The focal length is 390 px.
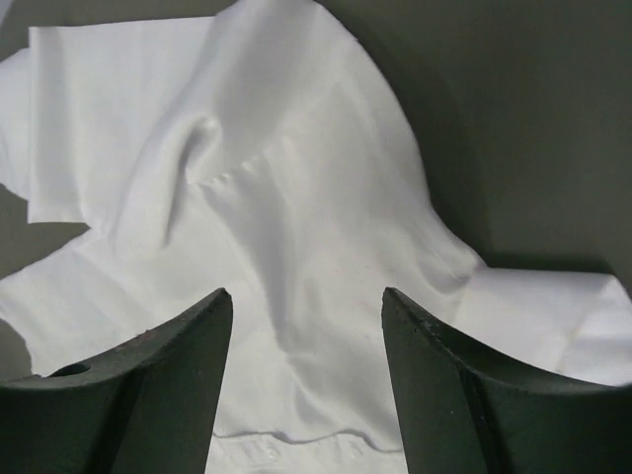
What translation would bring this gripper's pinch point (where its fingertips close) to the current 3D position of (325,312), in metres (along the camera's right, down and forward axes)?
(0.009, 0.022, 0.079)

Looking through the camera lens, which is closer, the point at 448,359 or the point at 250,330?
the point at 448,359

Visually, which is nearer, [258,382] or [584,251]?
[584,251]

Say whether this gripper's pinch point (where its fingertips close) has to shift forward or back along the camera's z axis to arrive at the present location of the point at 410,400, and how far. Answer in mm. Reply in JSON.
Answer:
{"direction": "back", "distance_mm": 43}

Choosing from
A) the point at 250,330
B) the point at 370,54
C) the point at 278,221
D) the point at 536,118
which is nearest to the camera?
the point at 536,118

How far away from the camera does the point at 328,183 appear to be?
0.200 metres

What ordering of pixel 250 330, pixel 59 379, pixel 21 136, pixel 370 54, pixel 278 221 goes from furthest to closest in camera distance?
pixel 21 136, pixel 250 330, pixel 278 221, pixel 370 54, pixel 59 379

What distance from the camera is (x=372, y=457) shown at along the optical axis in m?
0.243

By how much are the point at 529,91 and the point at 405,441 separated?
0.134 metres

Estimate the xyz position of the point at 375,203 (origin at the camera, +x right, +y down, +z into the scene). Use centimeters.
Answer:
(2.9, -1.8, 18.9)

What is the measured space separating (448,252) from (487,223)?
0.068ft

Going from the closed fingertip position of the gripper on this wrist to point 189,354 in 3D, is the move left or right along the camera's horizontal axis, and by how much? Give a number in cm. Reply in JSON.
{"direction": "left", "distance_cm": 2.7}

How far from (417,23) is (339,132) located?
5.6 cm

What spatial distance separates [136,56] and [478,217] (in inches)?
9.16

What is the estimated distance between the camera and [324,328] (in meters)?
0.232

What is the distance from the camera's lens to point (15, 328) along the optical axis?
1.669 ft

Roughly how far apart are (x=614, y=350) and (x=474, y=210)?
76 millimetres

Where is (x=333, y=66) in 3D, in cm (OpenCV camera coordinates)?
(0.8, -7.8, 17.2)

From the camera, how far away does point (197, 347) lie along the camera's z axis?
102 millimetres

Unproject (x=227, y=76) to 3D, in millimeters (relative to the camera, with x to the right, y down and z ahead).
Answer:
(-45, -83, 195)

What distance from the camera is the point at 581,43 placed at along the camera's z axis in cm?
13.8

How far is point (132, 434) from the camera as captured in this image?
6.5cm

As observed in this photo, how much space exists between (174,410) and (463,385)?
6.1 cm

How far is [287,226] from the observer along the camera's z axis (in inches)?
8.75

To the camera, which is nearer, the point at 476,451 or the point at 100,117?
the point at 476,451

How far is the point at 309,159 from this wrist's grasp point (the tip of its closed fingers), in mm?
80

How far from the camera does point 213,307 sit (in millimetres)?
118
